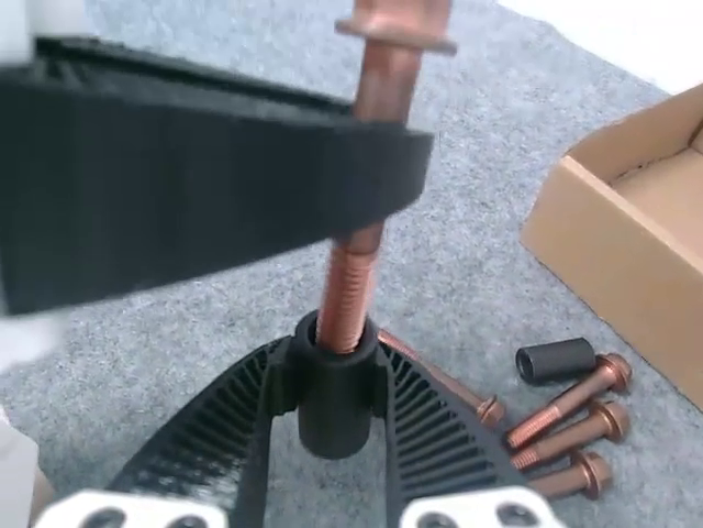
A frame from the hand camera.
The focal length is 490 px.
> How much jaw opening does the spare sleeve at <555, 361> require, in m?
Around 0.019 metres, I'd say.
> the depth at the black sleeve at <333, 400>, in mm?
It's roughly 120 millimetres from the lens.
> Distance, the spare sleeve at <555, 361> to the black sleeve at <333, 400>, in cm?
Estimated: 16.0 centimetres.
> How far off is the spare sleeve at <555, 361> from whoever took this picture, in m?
The spare sleeve at <555, 361> sits about 0.243 metres away.
